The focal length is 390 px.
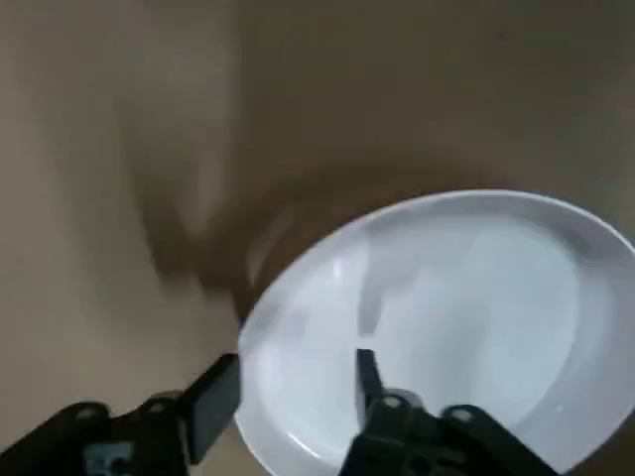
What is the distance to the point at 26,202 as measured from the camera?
0.141 m

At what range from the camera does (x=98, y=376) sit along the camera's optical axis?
178mm

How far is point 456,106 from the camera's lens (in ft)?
0.449

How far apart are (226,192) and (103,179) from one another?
0.044 meters

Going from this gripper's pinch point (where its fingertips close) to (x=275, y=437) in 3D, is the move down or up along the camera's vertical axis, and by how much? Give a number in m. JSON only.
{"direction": "down", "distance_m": 0.047}

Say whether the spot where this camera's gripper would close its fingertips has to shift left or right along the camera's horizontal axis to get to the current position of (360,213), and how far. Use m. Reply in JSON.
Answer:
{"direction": "right", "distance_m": 0.025}

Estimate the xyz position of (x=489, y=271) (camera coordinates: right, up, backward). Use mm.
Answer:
(74, -12, -167)

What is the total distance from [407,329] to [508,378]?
66mm

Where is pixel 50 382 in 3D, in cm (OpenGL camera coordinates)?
(-12.5, -6.5, -17.8)

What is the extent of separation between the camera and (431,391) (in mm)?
196

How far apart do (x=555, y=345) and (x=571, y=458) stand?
63 mm

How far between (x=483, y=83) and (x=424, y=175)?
0.037 metres

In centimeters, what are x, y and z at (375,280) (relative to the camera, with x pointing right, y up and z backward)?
(2.4, -1.6, -16.5)

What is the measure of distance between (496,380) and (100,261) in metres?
0.194

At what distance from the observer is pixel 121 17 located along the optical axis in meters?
0.118

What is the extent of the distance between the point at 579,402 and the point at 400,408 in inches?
5.88

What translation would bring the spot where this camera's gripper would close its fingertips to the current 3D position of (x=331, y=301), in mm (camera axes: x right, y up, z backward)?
(14, 25, -12)

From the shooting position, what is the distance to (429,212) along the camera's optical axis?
0.150 m

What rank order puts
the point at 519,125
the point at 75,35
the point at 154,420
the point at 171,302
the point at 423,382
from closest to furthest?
the point at 154,420
the point at 75,35
the point at 519,125
the point at 171,302
the point at 423,382

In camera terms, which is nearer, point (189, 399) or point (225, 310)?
point (189, 399)

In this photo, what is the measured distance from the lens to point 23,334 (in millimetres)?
165

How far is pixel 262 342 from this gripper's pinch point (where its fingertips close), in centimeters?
2.4

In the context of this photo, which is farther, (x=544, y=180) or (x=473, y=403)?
(x=473, y=403)

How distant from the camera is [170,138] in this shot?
0.134 metres

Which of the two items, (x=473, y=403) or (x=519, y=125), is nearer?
(x=519, y=125)

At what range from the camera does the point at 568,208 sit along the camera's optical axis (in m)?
0.143

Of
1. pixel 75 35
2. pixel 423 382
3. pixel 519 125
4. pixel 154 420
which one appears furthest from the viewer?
pixel 423 382
